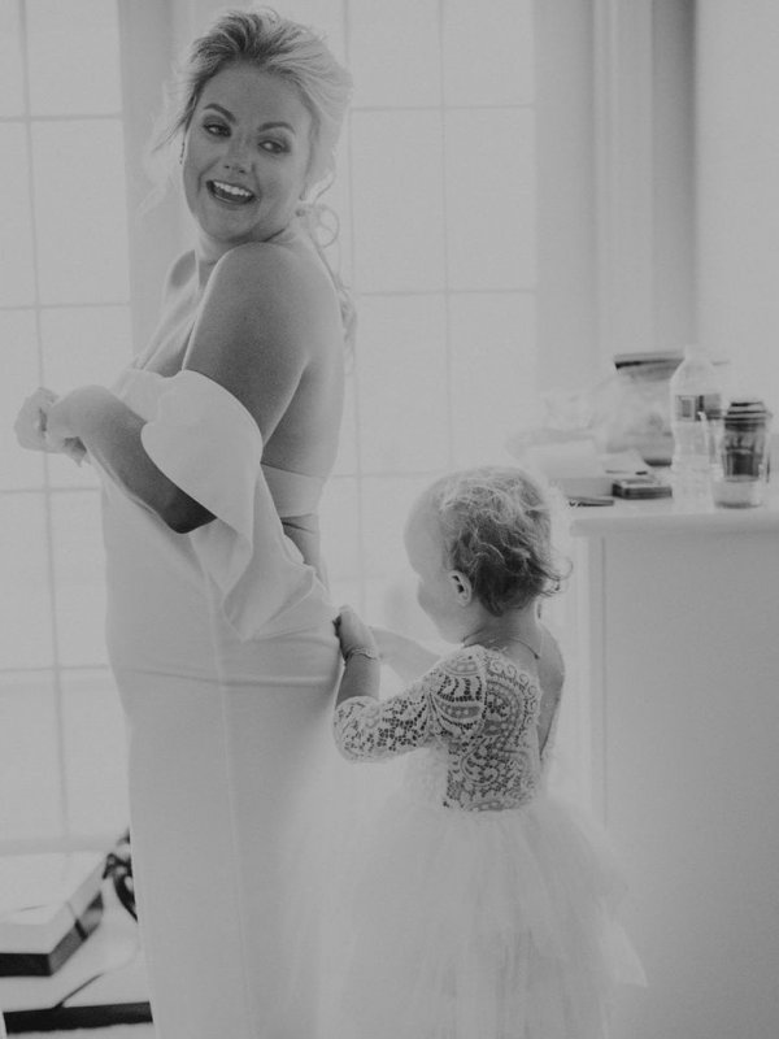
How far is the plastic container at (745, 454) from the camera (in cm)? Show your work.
Edges: (743, 400), (740, 508)
True span: about 14.3 cm
Span in the image = sqrt((743 - 740)^2 + (508 - 400)^2) = 108 px
Focal length: about 1240 px
Depth = focal length * true span / span in the image = 1240 * 14.3 / 108 = 164.2 cm
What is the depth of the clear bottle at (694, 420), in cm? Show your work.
Edges: (695, 349), (695, 509)
True span: about 23.6 cm
Span in the image = 509 - 349 = 160 px
Depth = focal length * true span / span in the image = 1240 * 23.6 / 160 = 182.9 cm
